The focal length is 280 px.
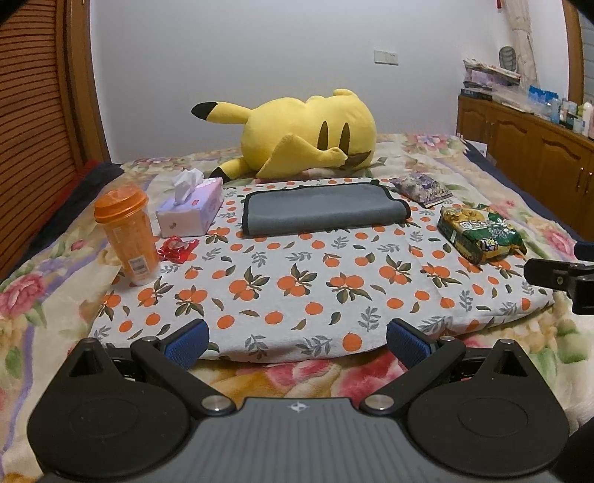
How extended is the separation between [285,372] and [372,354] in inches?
3.82

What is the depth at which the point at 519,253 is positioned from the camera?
0.386 metres

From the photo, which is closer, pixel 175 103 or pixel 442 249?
pixel 442 249

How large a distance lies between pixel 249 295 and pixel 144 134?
1.800 metres

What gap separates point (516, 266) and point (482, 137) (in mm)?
1581

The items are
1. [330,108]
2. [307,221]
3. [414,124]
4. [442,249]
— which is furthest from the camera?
[414,124]

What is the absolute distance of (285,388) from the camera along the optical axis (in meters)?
0.257

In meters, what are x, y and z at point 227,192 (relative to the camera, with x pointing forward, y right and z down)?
(0.638, -0.175, -0.155)

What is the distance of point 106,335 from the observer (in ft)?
0.929

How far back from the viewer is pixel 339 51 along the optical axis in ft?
4.504

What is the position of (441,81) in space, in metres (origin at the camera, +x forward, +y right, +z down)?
(1.475, 1.011, -1.246)

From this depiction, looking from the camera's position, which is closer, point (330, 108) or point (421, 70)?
point (330, 108)

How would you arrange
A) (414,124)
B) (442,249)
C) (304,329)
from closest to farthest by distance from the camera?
(304,329), (442,249), (414,124)

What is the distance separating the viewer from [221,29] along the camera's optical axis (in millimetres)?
1214

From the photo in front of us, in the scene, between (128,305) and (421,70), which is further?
(421,70)

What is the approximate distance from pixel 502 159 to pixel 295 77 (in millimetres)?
1385

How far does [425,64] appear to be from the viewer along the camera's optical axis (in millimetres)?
1410

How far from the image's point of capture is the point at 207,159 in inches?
37.07

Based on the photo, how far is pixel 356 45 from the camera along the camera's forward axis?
1348mm

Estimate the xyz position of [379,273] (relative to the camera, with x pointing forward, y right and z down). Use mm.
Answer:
(370, 109, 23)

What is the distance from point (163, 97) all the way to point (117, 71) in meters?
0.442

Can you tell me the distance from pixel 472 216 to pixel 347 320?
31.6 centimetres

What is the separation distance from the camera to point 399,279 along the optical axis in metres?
0.359
